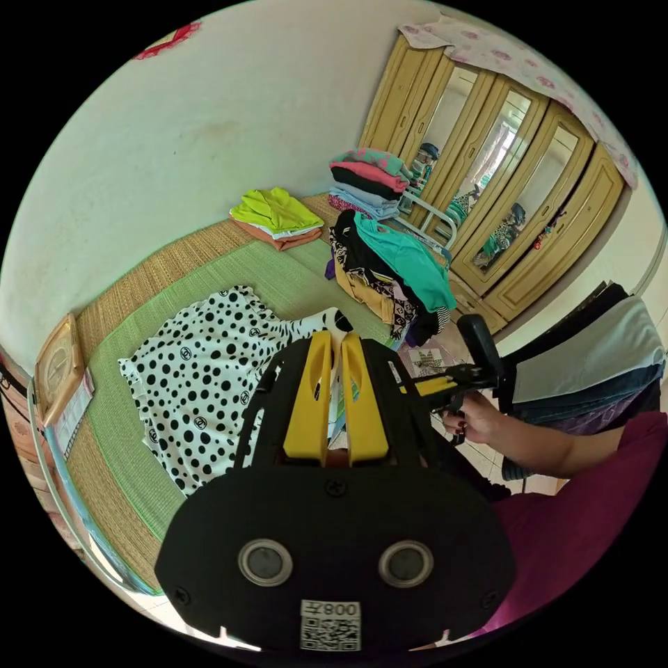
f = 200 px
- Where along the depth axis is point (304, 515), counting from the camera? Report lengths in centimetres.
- The camera is 4.0 centimetres from point (304, 515).
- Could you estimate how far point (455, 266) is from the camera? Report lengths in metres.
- Around 1.167 metres.
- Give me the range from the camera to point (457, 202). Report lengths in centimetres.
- Looks like 91.2 centimetres.
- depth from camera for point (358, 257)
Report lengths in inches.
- About 24.5 inches from the camera.
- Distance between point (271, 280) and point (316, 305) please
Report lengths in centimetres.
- Just about 17.7 centimetres.
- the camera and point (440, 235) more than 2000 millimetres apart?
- nope
